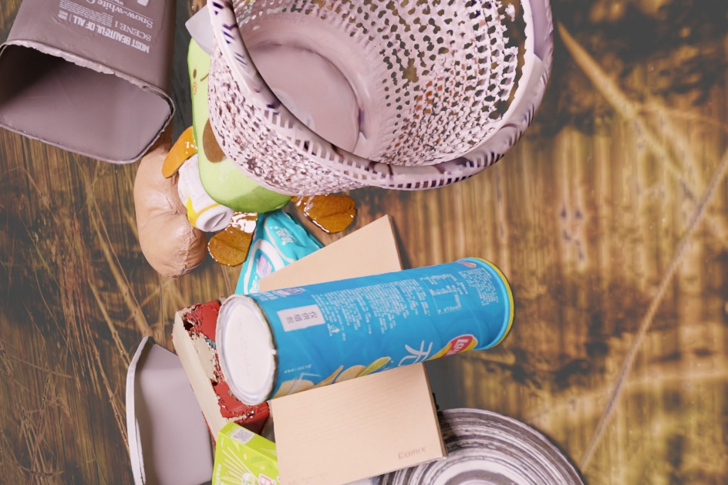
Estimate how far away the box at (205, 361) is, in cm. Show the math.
Edges: (200, 303), (256, 433)
Real span ~ 17.0 cm
Span in pixels = sqrt((256 - 200)**2 + (433 - 303)**2) = 142 px
Focal length ~ 710 px
Distance = focal length * real span / span in pixels = 710 * 17.0 / 142 = 85.0 cm
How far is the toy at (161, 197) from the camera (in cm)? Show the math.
Edges: (151, 147), (190, 272)
Real span ~ 17.1 cm
Span in pixels = sqrt((190 - 151)**2 + (272 - 147)**2) = 131 px
Distance = focal length * real span / span in pixels = 710 * 17.1 / 131 = 92.7 cm
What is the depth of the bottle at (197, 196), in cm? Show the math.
Edges: (183, 162), (225, 228)
Real span ~ 9.2 cm
Span in pixels = sqrt((225 - 183)**2 + (228 - 162)**2) = 78 px
Distance = focal length * real span / span in pixels = 710 * 9.2 / 78 = 83.7 cm
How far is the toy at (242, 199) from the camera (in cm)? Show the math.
Edges: (186, 54), (354, 220)
Real span ~ 22.6 cm
Span in pixels = sqrt((354 - 186)**2 + (220 - 54)**2) = 236 px
Distance = focal length * real span / span in pixels = 710 * 22.6 / 236 = 68.0 cm
